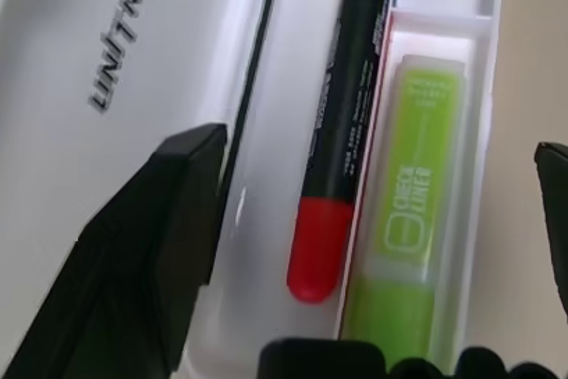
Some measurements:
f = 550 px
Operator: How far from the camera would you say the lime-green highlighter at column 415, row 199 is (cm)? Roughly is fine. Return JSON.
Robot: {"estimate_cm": 18}
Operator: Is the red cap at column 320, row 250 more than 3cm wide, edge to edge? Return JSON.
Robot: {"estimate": false}
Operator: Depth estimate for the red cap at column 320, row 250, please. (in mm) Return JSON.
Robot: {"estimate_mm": 178}
